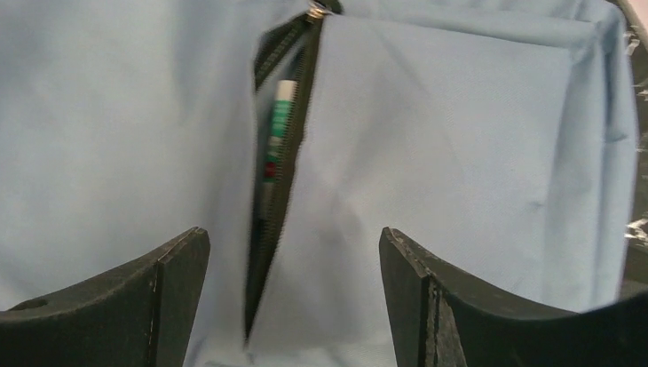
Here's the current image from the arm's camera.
- Tell me the distance between the camera and the surface at [209, 18]. In inches, please. Roughly is fine.
- 10 inches
- The surface at [286, 337] is how far from the camera, in inches? Roughly is fine.
- 6 inches
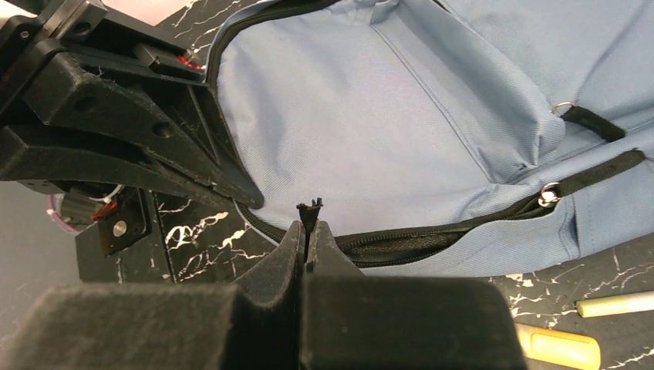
- Tell me the distance between the camera and the surface at [383, 28]. In inches, please. Roughly is fine.
- 12 inches
- The surface at [79, 55] is how far from the camera, in inches? Roughly is fine.
- 5 inches
